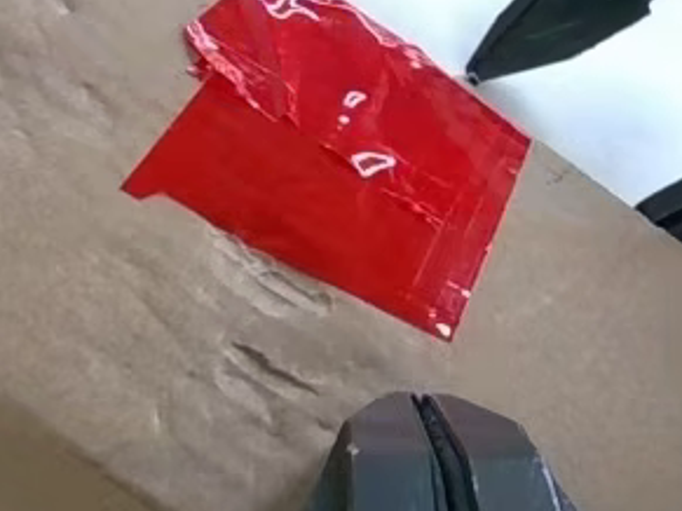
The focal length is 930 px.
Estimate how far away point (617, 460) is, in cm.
12.6
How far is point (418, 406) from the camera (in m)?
0.10
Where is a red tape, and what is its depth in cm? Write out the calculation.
Position in the image: (326, 144)
Endpoints: (199, 71), (501, 211)
Size in the image = √((501 − 199)² + (211 − 71)²) = 333 px
Real size ≈ 5.0 cm
Distance from the camera = focal length × real size / size in the image = 930 × 5.0 / 333 = 14.0 cm
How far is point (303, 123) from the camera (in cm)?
13.5
